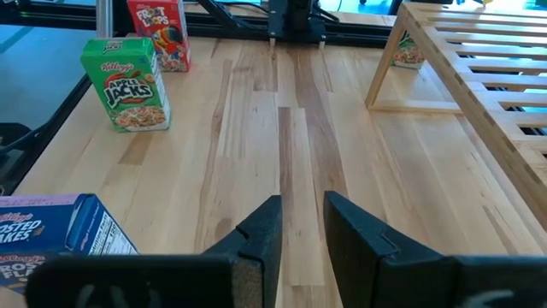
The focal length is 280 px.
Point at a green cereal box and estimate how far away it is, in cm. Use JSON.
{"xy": [118, 59], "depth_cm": 32.0}
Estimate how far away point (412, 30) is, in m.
0.335
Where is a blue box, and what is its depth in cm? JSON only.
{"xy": [54, 226], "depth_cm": 17.6}
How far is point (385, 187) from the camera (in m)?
0.372
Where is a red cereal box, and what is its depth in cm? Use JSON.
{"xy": [158, 14], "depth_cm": 43.0}
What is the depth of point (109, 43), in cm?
32.3
